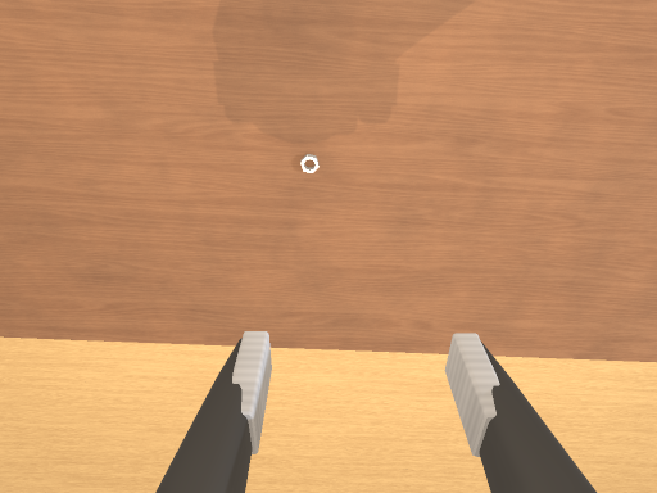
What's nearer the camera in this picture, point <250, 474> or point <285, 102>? point <285, 102>
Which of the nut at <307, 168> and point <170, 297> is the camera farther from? point <170, 297>
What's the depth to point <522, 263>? 362 millimetres
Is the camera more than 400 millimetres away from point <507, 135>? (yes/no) no
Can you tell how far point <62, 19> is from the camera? 264 millimetres
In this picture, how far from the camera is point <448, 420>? 1616 millimetres
